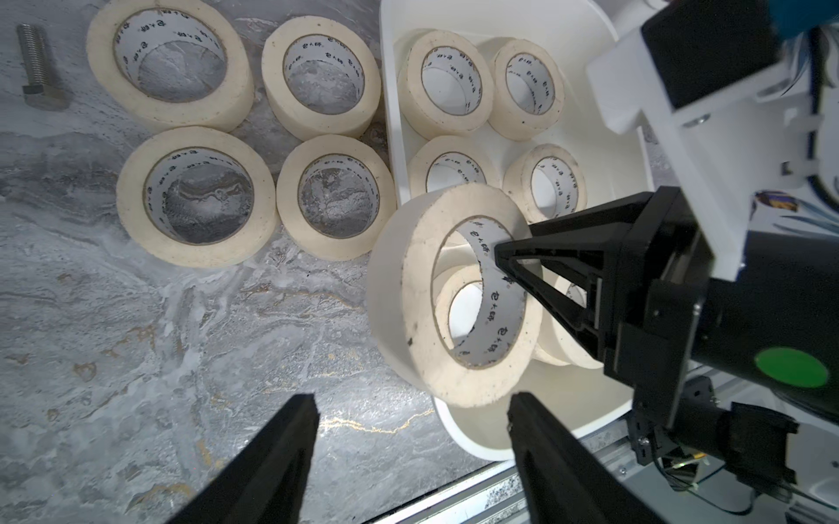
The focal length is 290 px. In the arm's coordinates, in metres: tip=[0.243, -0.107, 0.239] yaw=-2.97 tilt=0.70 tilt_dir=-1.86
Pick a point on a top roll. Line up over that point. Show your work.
Top roll: at (132, 26)
Spot straight below the gripper: (338, 329)
Offset right in the image ≈ -0.183 m
Offset up in the image ≈ 0.246 m
Image right, in the arm's axes = (cos(yaw), sin(yaw)) = (cos(-2.97), sin(-2.97)) = (-0.985, -0.171)
Image up, in the arm's axes = (-sin(yaw), cos(yaw)) = (0.171, -0.985)
Move = offset right × image right + offset up × image up = -0.183 × (-0.985, -0.171) + 0.246 × (0.171, -0.985) = (0.222, -0.211) m
Target = tip + move = (0.243, -0.107) + (0.222, -0.211) = (0.465, -0.318) m
Distance to move = √(0.222² + (-0.211)²) = 0.306 m
Lined up before moving (within 0.02 m)? 0.306 ≥ 0.02, so no
